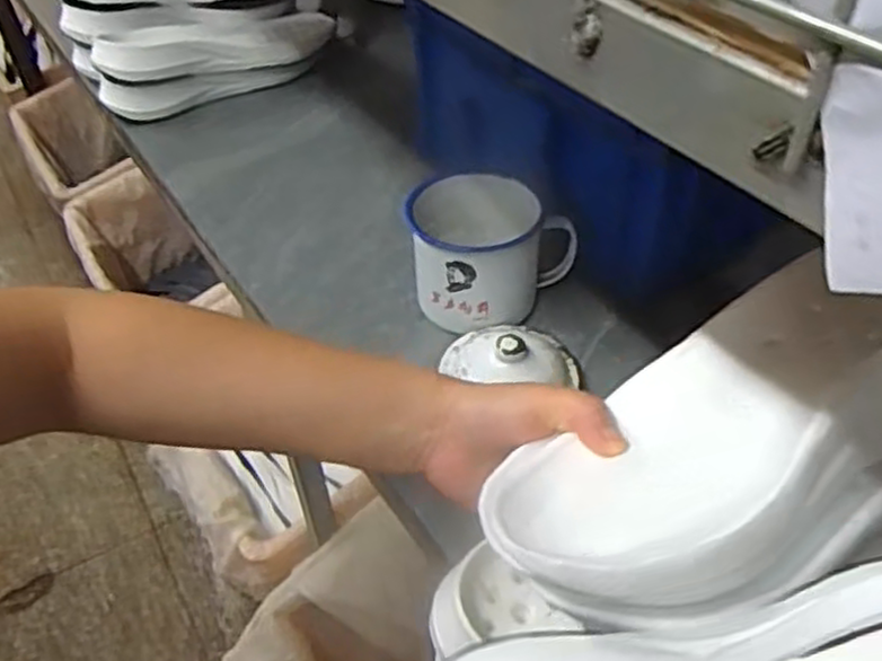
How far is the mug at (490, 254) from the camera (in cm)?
65.5
